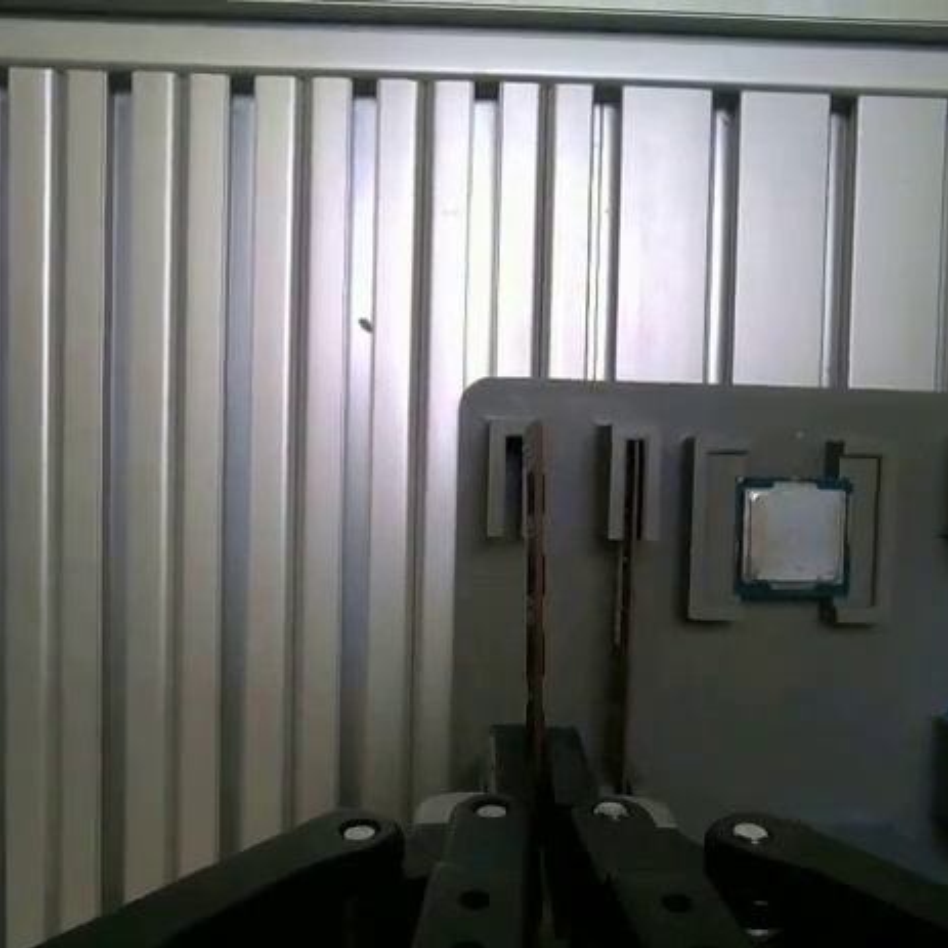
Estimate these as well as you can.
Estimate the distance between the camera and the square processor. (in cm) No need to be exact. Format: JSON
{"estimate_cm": 25}

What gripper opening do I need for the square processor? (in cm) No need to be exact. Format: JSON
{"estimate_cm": 3}

